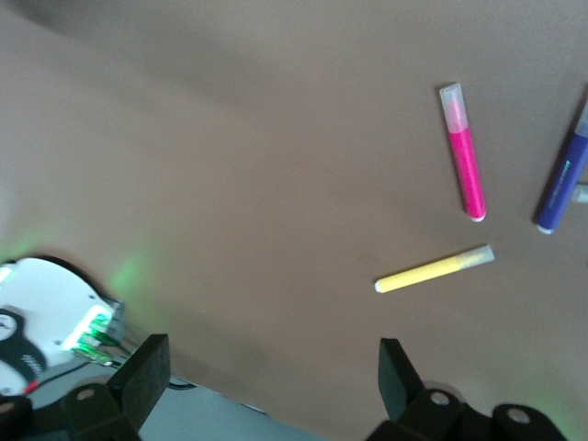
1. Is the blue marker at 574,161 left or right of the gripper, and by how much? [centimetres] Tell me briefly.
23.0 cm right.
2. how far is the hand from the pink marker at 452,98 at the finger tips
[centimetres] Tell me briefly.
That's about 23.2 cm.
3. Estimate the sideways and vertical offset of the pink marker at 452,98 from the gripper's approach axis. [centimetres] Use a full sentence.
It's 13.0 cm right and 14.9 cm up in the gripper's frame.
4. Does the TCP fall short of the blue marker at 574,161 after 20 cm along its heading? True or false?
false
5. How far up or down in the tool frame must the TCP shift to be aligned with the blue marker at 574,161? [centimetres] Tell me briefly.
The gripper should go 10.2 cm up.
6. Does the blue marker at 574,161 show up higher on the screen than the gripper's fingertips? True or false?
True.
